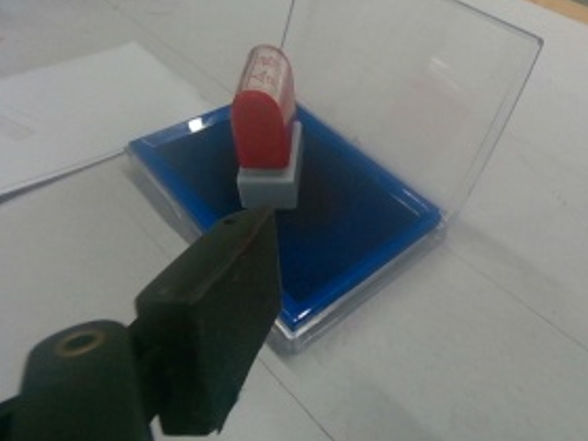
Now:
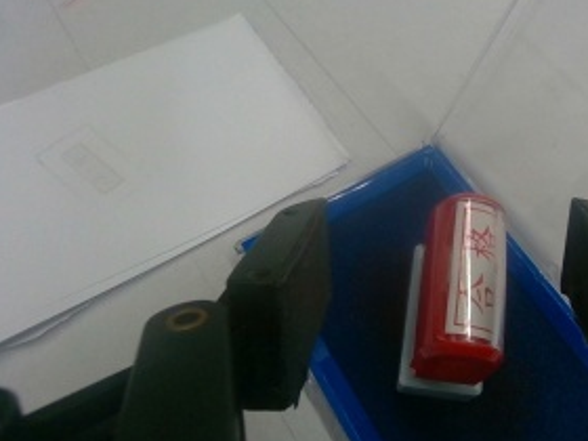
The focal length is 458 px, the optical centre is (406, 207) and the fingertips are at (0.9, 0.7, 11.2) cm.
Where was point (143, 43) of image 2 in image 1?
[54, 61]
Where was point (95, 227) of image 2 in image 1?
[12, 157]
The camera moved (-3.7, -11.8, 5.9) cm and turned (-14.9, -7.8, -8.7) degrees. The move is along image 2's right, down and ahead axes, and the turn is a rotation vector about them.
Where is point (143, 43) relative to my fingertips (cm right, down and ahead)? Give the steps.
Same point in image 1: (54, 61)
Lens distortion: small
Without the rotation = (54, 61) rotated by (14.9, 7.8, 8.7) degrees = (140, -116)
Parallax in y = -116 - 43 = -159 px
Pixels from centre = -116 - 207 = -323 px
Depth = (focal length * move down - pixels from centre * move ahead) / parallax = (458 * (-11.8) - (-323) * 5.9) / (-159) = (-5404.4 - (-1905.7)) / (-159) = -3498.7 / (-159) = 22.0 cm
Right of the camera = (x - centre x) * depth / focal length = (143 - 406) * 22.0 / 458 = -12.6 cm
Down from the camera = (y - centre y) * depth / focal length = (43 - 207) * 22.0 / 458 = -7.9 cm
From the fingertips = (right, down, depth) - fingertips = (-12.6, -7.9, 22.0) - (0.9, 0.7, 11.2) = (-13.5, -8.6, 10.8) cm
Between the fingers? no
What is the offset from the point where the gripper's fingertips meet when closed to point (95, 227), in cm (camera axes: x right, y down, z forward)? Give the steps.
Same point in image 1: (12, 157)
Lens distortion: small
Without the rotation = (12, 157) rotated by (14.9, 7.8, 8.7) degrees = (105, -13)
Parallax in y = -13 - 227 = -240 px
Pixels from centre = -13 - 207 = -220 px
Depth = (focal length * move down - pixels from centre * move ahead) / parallax = (458 * (-11.8) - (-220) * 5.9) / (-240) = (-5404.4 - (-1298)) / (-240) = -4106.4 / (-240) = 17.1 cm
Right of the camera = (x - centre x) * depth / focal length = (95 - 406) * 17.1 / 458 = -11.6 cm
Down from the camera = (y - centre y) * depth / focal length = (227 - 207) * 17.1 / 458 = 0.7 cm
From the fingertips = (right, down, depth) - fingertips = (-11.6, 0.7, 17.1) - (0.9, 0.7, 11.2) = (-12.5, 0.0, 5.9) cm
Between the fingers? no
